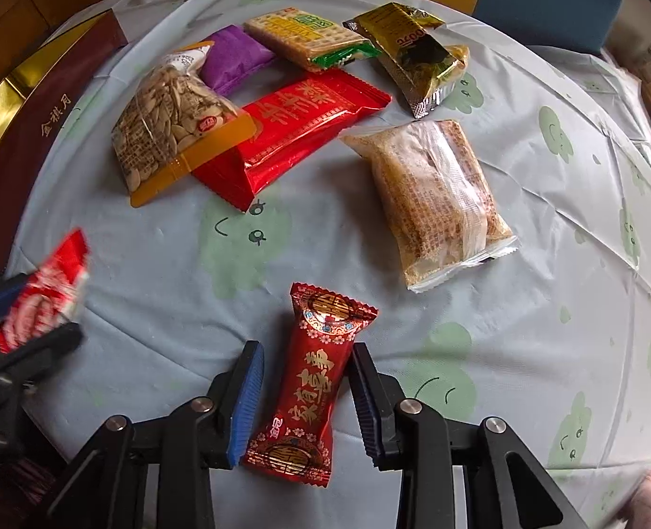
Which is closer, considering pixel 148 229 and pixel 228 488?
pixel 228 488

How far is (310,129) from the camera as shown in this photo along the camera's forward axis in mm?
140

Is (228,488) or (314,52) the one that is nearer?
(228,488)

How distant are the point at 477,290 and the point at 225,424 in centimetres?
13.0

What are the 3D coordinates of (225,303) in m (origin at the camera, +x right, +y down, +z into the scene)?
(-0.045, 0.018, 0.126)

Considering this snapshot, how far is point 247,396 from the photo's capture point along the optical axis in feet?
0.286

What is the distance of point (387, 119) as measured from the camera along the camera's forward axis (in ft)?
0.529

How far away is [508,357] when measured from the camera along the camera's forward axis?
127mm

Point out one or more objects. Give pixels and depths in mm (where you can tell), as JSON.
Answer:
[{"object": "cake packet", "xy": [434, 190], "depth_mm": 125}, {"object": "pale blue tablecloth", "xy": [518, 322], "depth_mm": 132}, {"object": "red candy", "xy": [311, 389], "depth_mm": 103}, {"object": "box", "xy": [18, 133]}]

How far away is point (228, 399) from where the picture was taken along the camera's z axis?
7.8 centimetres

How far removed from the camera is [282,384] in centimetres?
10.5

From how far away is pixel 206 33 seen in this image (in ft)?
0.595

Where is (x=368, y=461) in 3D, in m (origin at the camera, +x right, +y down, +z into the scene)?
(0.021, 0.089, 0.109)

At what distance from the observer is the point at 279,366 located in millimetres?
120

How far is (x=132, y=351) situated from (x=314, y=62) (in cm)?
19.3

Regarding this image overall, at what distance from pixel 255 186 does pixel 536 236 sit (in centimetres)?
16.9
